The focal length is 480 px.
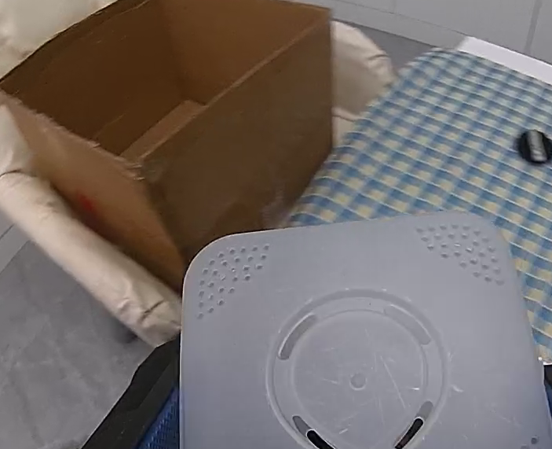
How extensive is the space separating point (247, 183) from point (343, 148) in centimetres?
15.8

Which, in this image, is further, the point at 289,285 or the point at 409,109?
the point at 409,109

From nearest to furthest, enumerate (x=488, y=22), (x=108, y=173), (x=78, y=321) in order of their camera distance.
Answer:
1. (x=108, y=173)
2. (x=78, y=321)
3. (x=488, y=22)

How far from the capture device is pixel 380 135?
599 mm

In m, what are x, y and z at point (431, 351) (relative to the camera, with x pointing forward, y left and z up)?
(0.095, -0.032, -0.026)

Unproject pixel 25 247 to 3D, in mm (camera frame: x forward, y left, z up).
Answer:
(1225, 705, -56)

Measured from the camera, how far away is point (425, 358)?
94 millimetres

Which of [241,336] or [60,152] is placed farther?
[60,152]

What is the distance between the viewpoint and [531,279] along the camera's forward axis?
445 millimetres

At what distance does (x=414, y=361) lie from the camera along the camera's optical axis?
94 mm

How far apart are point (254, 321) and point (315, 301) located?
0.046 ft

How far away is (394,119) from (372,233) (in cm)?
54.0

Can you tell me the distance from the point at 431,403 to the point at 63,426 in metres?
1.025

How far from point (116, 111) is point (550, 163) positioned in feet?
1.974

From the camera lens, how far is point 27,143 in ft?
1.797

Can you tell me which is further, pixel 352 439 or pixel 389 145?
pixel 389 145

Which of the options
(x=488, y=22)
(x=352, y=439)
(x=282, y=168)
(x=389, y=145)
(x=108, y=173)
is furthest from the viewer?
(x=488, y=22)

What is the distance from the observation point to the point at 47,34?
2.138 feet

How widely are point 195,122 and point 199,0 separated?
29.4 cm

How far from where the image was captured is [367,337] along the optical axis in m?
0.099

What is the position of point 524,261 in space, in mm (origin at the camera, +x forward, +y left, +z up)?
(458, -257, -38)

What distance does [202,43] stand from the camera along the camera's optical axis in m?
0.649

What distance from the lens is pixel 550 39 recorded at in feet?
3.905
